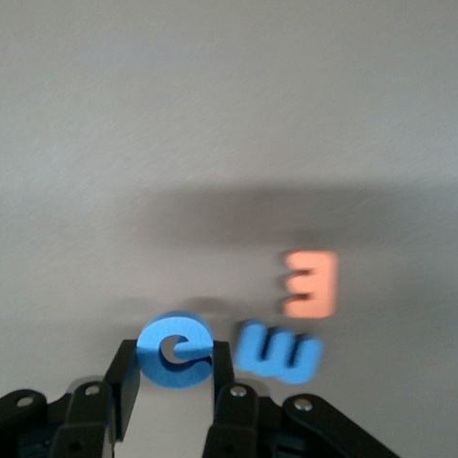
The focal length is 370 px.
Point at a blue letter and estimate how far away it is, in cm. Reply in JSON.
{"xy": [193, 347], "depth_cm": 15.4}
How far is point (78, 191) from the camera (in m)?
0.18
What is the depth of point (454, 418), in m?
0.18
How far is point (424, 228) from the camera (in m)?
0.17
